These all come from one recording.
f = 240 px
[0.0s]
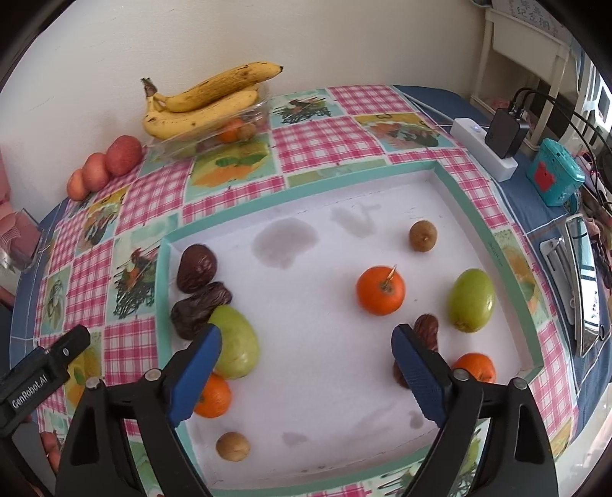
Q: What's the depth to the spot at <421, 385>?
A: Approx. 2.9 inches.
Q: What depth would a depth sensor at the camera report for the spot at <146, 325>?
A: Approx. 7.3 inches.
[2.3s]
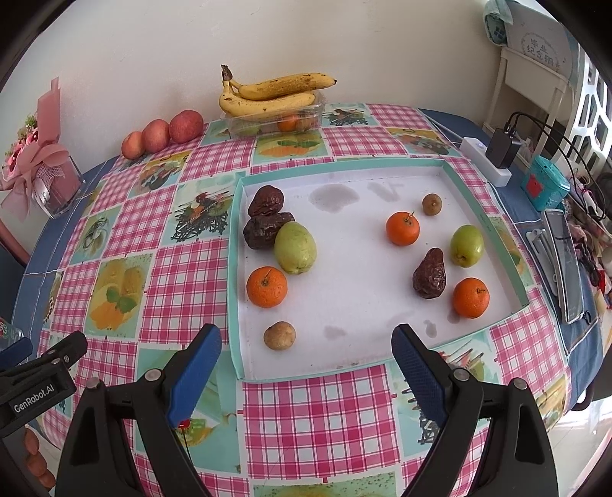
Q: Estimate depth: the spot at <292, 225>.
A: Approx. 8.4 inches.
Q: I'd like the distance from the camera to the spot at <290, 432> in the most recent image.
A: Approx. 5.8 inches.
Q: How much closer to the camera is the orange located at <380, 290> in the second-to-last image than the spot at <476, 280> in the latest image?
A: 1.1 inches.
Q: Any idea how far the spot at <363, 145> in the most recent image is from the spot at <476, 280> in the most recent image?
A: Approx. 10.2 inches.
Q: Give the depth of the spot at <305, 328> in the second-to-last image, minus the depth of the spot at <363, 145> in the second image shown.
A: -6.2 inches.
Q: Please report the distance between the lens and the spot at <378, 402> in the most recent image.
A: Approx. 6.2 inches.
